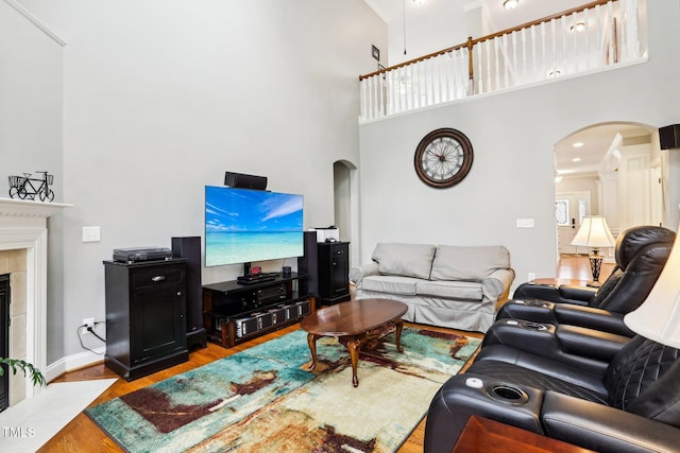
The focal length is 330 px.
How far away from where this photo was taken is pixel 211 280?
11.9 feet

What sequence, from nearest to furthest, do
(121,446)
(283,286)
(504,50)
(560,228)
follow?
(121,446) → (283,286) → (504,50) → (560,228)

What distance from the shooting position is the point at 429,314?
3701mm

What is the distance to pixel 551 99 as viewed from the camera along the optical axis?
4242mm

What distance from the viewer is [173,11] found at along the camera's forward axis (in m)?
3.34

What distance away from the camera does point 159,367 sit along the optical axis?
8.68ft

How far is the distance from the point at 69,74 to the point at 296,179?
2675mm

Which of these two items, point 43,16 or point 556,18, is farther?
point 556,18

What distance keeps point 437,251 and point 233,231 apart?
2.64 m

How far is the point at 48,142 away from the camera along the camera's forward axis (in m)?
2.48

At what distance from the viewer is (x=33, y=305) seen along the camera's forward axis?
224cm

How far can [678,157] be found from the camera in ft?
11.8

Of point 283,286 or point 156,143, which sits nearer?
point 156,143

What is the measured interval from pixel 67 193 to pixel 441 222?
4502 mm

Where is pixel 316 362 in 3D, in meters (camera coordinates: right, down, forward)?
(-0.19, 1.06, 2.55)

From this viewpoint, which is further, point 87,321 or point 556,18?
point 556,18

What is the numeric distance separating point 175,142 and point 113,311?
5.55 feet

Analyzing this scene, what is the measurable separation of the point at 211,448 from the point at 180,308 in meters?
1.43

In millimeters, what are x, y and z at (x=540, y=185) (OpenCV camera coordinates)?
(2644, -547, 4301)

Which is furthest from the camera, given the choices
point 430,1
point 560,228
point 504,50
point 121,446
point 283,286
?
point 560,228

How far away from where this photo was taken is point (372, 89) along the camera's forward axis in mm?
6121

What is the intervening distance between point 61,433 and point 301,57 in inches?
192

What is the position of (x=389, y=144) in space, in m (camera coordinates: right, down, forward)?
(0.85, -1.41, 5.62)
